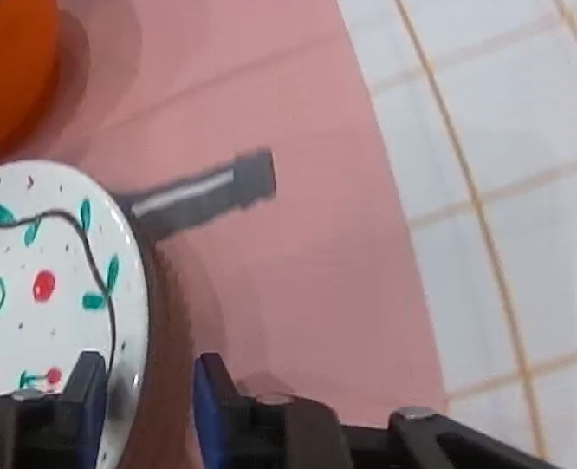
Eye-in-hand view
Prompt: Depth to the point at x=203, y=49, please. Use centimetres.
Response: 23.4

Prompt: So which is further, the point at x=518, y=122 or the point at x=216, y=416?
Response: point at x=518, y=122

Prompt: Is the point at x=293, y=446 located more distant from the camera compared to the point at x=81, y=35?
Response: No

